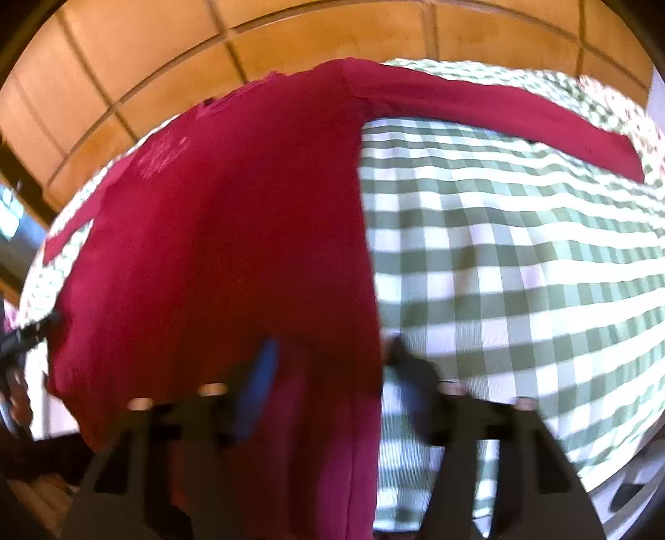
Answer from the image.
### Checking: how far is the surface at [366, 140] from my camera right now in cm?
20.1 centimeters

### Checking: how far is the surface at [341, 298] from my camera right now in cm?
13.0 centimeters

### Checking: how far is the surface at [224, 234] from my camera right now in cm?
16.1 centimeters

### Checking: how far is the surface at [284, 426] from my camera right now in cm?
10.0 centimeters

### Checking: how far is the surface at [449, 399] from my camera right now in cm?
7.0 centimeters

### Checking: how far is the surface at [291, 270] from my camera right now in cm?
14.1 centimeters

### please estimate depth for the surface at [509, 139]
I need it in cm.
17.8 centimeters

